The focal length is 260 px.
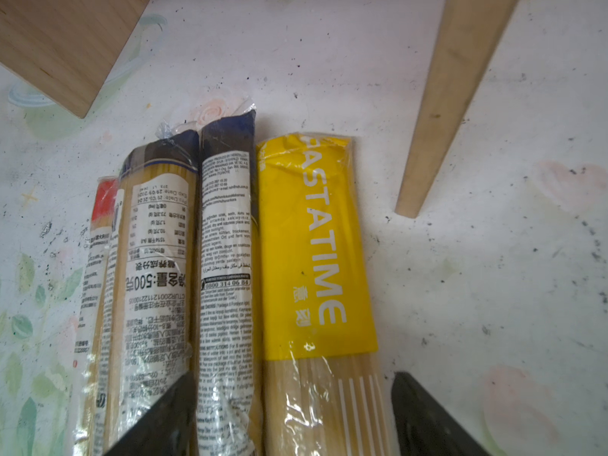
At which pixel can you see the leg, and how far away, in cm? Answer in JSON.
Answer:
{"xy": [439, 118], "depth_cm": 9.4}

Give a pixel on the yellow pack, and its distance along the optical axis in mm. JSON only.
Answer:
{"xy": [315, 253], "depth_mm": 157}

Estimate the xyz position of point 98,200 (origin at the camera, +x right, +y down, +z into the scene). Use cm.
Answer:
(-18.1, -2.3, 21.9)

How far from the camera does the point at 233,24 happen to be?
286mm

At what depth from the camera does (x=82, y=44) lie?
289 millimetres

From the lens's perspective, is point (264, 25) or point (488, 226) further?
point (264, 25)

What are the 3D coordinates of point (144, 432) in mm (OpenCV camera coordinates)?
(-41, 49, 62)

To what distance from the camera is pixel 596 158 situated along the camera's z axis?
166mm

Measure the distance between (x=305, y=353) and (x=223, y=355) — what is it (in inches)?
1.82

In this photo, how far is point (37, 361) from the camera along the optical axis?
22.4 centimetres

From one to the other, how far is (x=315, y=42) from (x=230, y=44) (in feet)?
0.315

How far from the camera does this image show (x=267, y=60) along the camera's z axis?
25.8cm

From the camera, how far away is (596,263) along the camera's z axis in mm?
150

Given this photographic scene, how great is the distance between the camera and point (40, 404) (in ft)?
0.690

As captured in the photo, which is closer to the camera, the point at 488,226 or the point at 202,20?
the point at 488,226

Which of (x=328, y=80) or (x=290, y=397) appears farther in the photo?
(x=328, y=80)

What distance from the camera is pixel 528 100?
0.186 metres

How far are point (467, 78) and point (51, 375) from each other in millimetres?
350

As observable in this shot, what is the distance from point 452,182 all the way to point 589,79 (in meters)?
0.106
